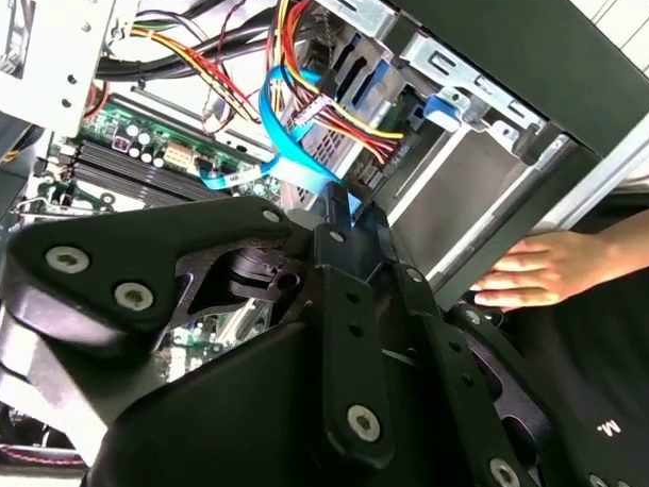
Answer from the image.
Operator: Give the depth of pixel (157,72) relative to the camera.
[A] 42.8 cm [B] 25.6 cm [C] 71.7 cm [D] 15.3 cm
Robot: B
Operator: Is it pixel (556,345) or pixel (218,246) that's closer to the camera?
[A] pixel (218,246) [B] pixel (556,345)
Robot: A
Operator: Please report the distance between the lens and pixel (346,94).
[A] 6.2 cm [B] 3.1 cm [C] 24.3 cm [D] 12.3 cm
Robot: C
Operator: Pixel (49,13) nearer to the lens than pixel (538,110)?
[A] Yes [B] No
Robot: A
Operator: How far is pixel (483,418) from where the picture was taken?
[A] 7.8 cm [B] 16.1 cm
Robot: A
